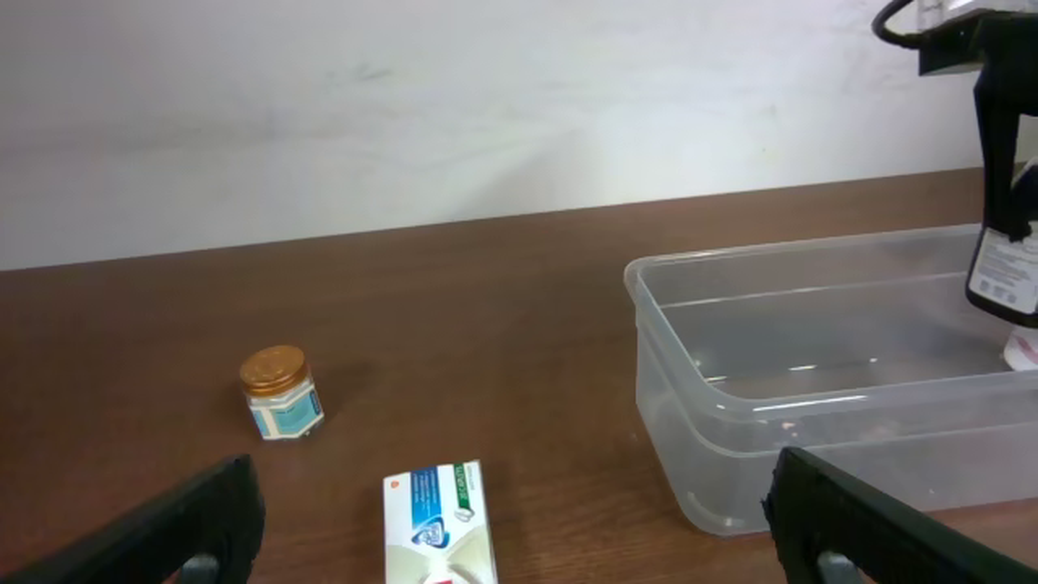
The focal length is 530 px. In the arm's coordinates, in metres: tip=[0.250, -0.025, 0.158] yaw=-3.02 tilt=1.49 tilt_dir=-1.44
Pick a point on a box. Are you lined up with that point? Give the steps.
Box: at (438, 526)
Spot straight below the gripper: below the image
Offset right in the image ≈ -0.046 m
Offset up in the image ≈ 0.093 m
Image right, in the arm's axes = (cos(yaw), sin(yaw)) = (cos(-3.02), sin(-3.02)) = (-0.993, -0.121)
Image up, in the arm's axes = (-sin(yaw), cos(yaw)) = (0.121, -0.993)
Move = offset right × image right + offset up × image up = -0.046 × (-0.993, -0.121) + 0.093 × (0.121, -0.993) = (0.057, -0.087) m
Target = tip + move = (0.250, -0.025) + (0.057, -0.087) = (0.307, -0.112) m
Distance to move = √(0.057² + (-0.087)²) = 0.104 m
Lined up (within 0.02 m)? 0.104 ≥ 0.02, so no
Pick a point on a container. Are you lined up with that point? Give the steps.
Container: at (819, 347)
Spot straight below the gripper: below the image
Offset right in the image ≈ 0.189 m
Offset up in the image ≈ 0.215 m
Image right, in the arm's axes = (cos(yaw), sin(yaw)) = (cos(-3.02), sin(-3.02)) = (-0.993, -0.121)
Image up, in the arm's axes = (-sin(yaw), cos(yaw)) = (0.121, -0.993)
Move = offset right × image right + offset up × image up = 0.189 × (-0.993, -0.121) + 0.215 × (0.121, -0.993) = (-0.162, -0.236) m
Target = tip + move = (0.250, -0.025) + (-0.162, -0.236) = (0.088, -0.261) m
Distance to move = √((-0.162)² + (-0.236)²) = 0.286 m
Lined up (within 0.02 m)? 0.286 ≥ 0.02, so no
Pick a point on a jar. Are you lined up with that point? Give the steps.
Jar: at (279, 388)
Spot straight below the gripper: below the image
Offset right in the image ≈ -0.152 m
Offset up in the image ≈ 0.179 m
Image right, in the arm's axes = (cos(yaw), sin(yaw)) = (cos(-3.02), sin(-3.02)) = (-0.993, -0.121)
Image up, in the arm's axes = (-sin(yaw), cos(yaw)) = (0.121, -0.993)
Move = offset right × image right + offset up × image up = -0.152 × (-0.993, -0.121) + 0.179 × (0.121, -0.993) = (0.173, -0.159) m
Target = tip + move = (0.250, -0.025) + (0.173, -0.159) = (0.423, -0.184) m
Distance to move = √(0.173² + (-0.159)²) = 0.235 m
Lined up (within 0.02 m)? 0.235 ≥ 0.02, so no
